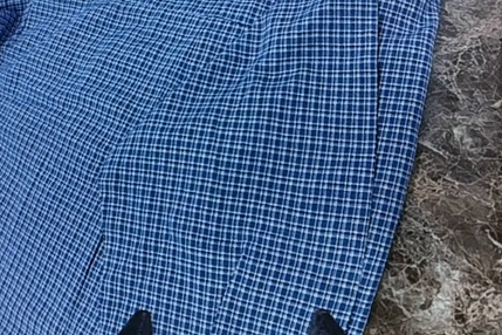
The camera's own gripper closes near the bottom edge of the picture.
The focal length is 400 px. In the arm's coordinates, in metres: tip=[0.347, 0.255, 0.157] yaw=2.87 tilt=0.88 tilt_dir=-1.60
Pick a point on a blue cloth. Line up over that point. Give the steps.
Blue cloth: at (184, 147)
Where the gripper would land: (297, 302)
Gap right in the image ≈ -0.070 m
Gap up in the image ≈ 0.101 m
Image right, in the arm's axes = (cos(yaw), sin(yaw)) = (cos(2.87), sin(2.87)) = (-0.963, 0.268)
Image up, in the arm's axes = (-sin(yaw), cos(yaw)) = (-0.268, -0.963)
Move = gap right × image right + gap up × image up = -0.070 × (-0.963, 0.268) + 0.101 × (-0.268, -0.963) = (0.040, -0.116) m
New position = tip + move = (0.347, 0.255) + (0.040, -0.116) = (0.387, 0.139) m
Distance to move = √(0.040² + (-0.116)²) = 0.123 m
Lined up already (within 0.02 m)? 0.123 ≥ 0.02, so no
